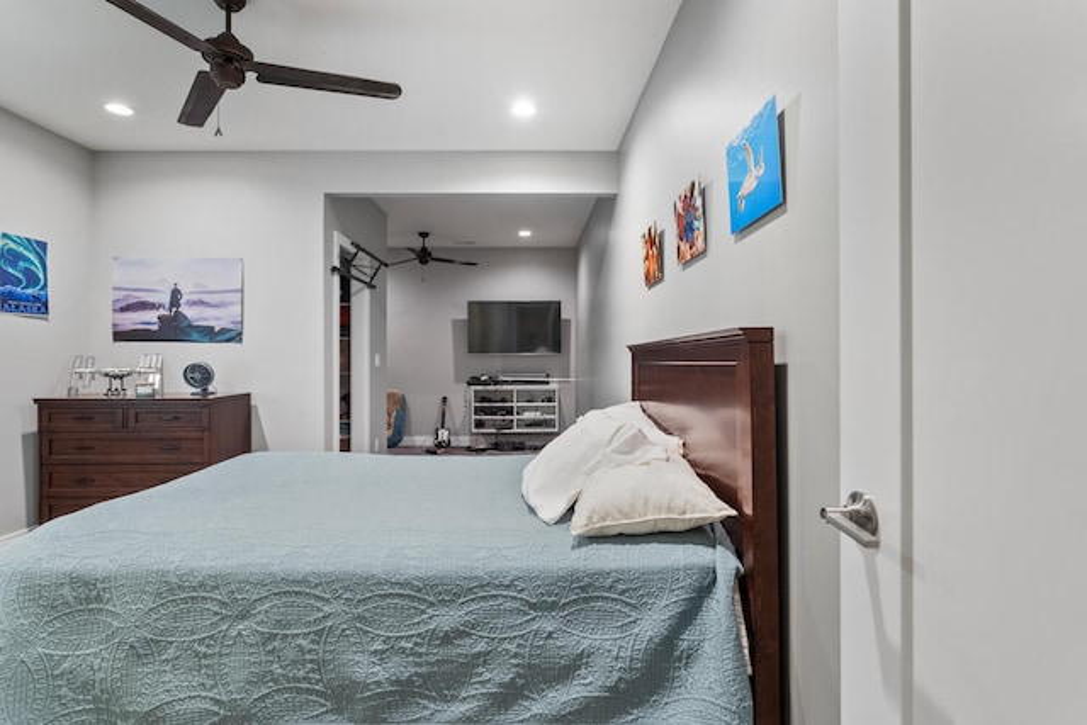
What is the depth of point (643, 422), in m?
2.06
